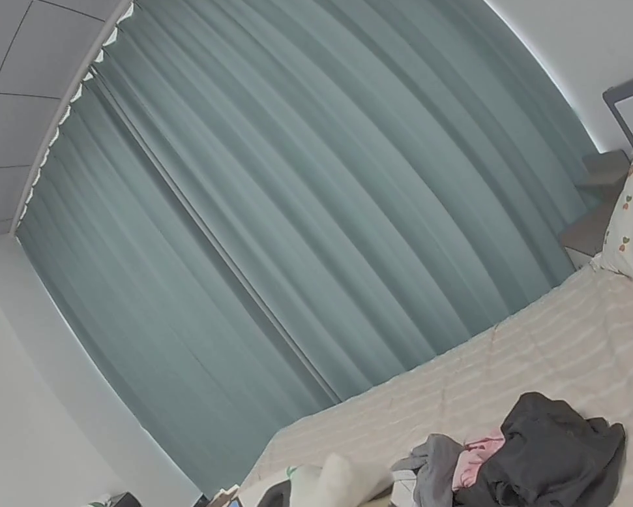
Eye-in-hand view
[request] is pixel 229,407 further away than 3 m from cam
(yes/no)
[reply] no
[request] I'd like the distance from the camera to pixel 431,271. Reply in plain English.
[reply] Approximately 1.44 m.
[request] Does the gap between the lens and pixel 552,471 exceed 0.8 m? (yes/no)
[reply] no
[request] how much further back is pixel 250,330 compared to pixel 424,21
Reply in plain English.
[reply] 0.45 m more distance.
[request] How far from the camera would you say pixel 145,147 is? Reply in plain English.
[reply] Around 1.77 m.
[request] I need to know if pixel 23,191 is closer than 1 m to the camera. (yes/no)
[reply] no
